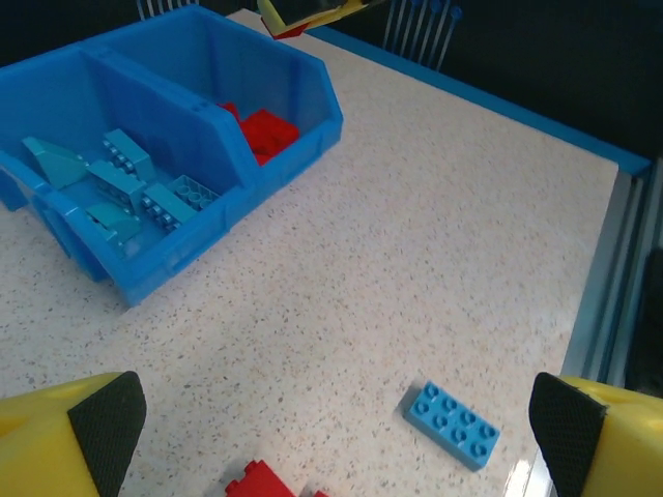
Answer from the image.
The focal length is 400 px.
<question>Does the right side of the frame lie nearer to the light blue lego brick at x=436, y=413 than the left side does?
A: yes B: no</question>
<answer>A: yes</answer>
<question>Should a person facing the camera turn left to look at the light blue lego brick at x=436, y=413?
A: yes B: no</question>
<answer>A: yes</answer>
